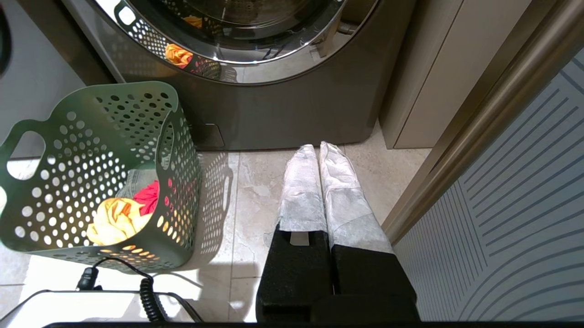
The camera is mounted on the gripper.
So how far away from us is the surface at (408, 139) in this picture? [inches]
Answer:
34.5 inches.
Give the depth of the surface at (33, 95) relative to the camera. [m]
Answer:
0.720 meters.
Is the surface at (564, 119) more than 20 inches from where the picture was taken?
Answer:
No.
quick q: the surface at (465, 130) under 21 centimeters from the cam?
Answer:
No.
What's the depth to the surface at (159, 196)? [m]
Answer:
0.548 meters.
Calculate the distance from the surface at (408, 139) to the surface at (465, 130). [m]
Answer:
0.572 meters.
